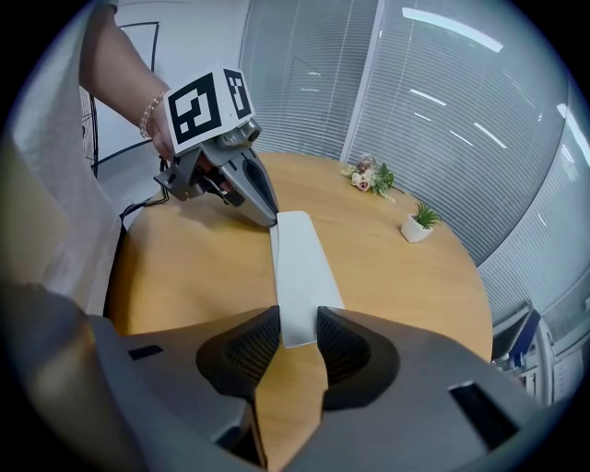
How far back from the lens is the surface at 248,299? Give it in mm. Number only. Answer: 142
Farther one, the surface at 271,289 or the surface at 193,151? Answer: surface at 271,289
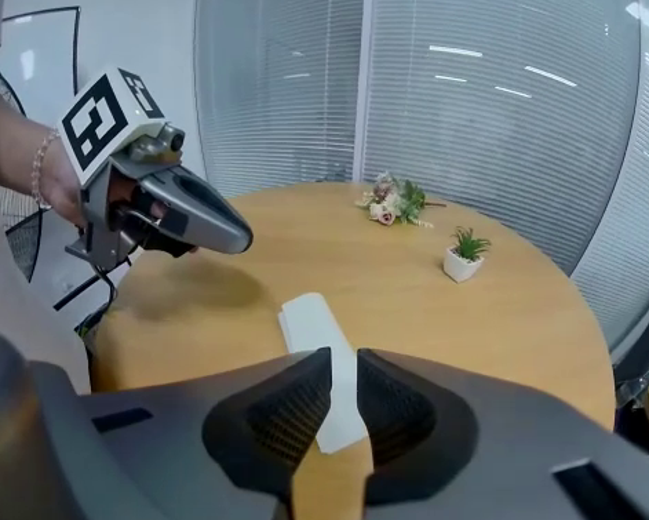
How far back from the lens is the surface at 225,228? Give it in mm. Number only. Answer: 175
Farther one, the surface at 259,148 or the surface at 423,248? Answer: surface at 259,148
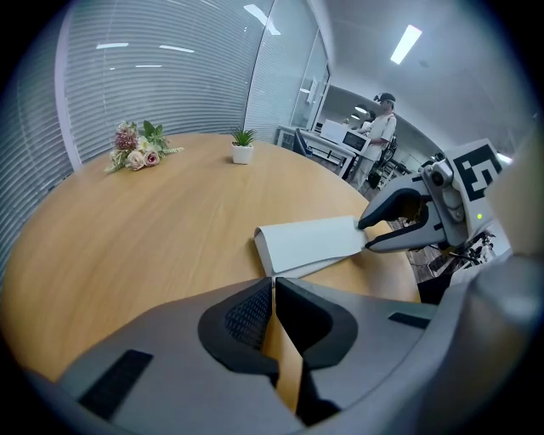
How far back from the lens is the surface at 316,307? Give it in mm. Number only. Answer: 60
Farther one, the surface at 272,268 or the surface at 221,114? Answer: surface at 221,114
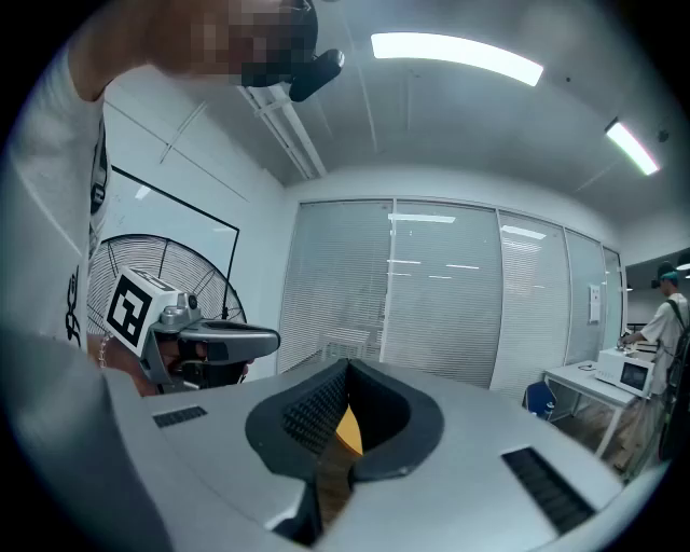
How far back from the lens is the surface at 376,301? Give it in mm. Number only. Answer: 1520
Farther one, the surface at 287,223 or the surface at 384,273? Answer: surface at 287,223
